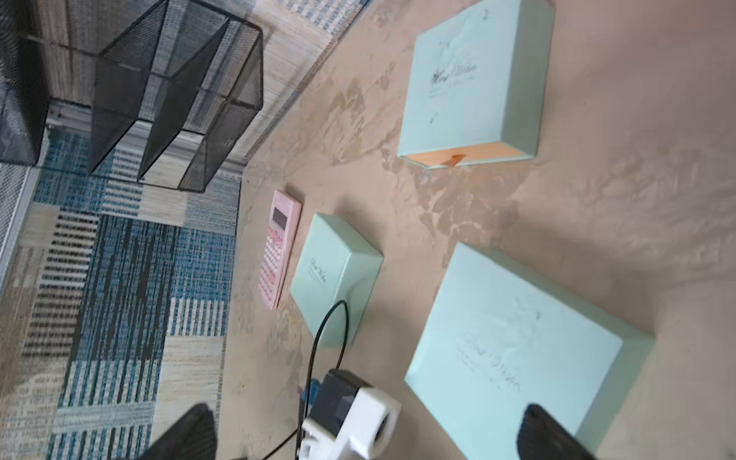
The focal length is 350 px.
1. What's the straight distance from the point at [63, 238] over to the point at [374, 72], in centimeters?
64.0 cm
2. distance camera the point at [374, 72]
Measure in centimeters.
39.1 cm
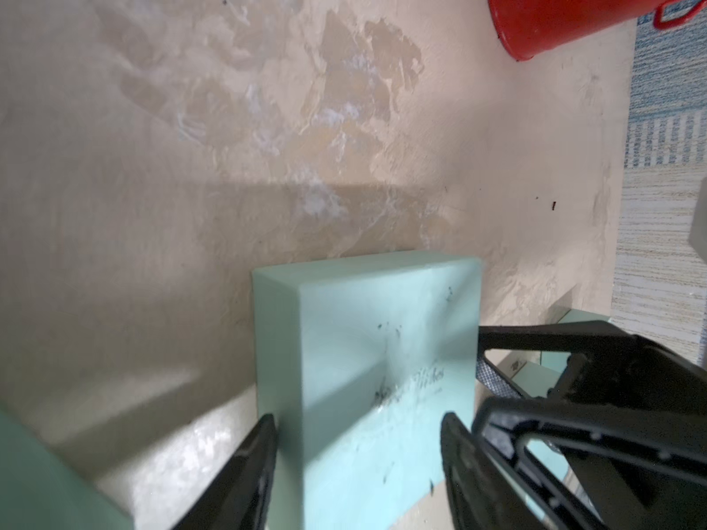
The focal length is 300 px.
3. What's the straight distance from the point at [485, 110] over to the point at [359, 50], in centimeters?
10.0 cm
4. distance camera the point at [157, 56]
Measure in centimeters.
8.2 cm
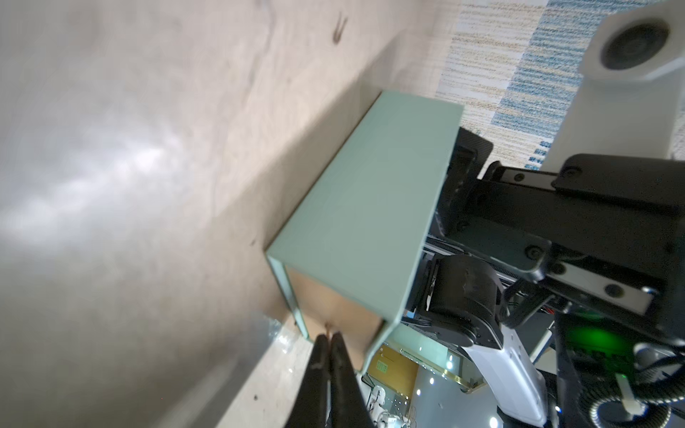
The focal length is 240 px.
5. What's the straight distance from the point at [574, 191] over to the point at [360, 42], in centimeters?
14.3 cm
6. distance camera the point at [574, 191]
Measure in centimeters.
13.1 cm
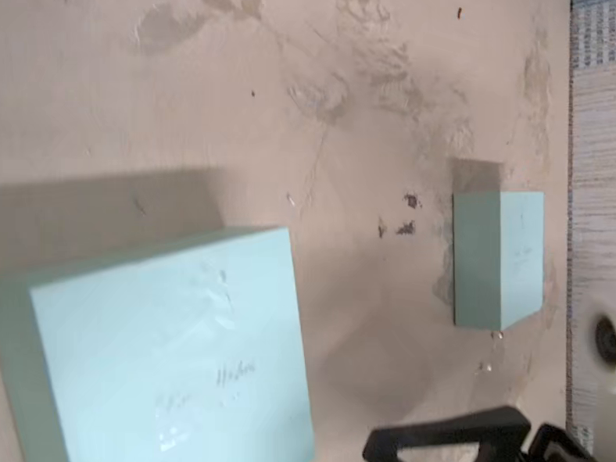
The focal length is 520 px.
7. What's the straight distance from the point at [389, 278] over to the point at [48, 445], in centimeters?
20.4 cm
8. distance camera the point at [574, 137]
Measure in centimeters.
62.9 cm
